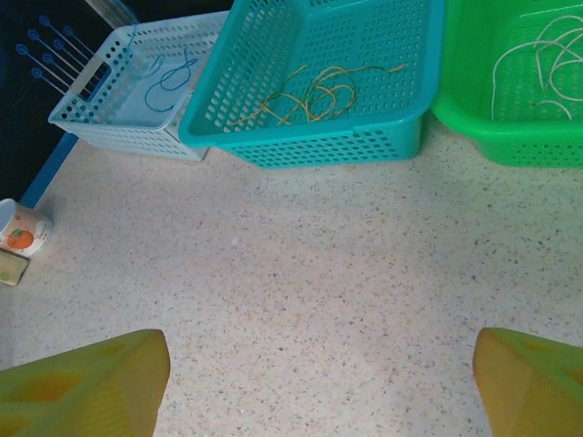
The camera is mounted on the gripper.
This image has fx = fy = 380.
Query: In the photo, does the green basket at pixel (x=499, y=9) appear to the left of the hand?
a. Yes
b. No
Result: b
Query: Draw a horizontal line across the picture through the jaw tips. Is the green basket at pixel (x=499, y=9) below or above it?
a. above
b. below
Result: a
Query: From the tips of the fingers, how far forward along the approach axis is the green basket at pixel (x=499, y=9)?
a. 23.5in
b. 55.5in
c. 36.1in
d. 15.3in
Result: d
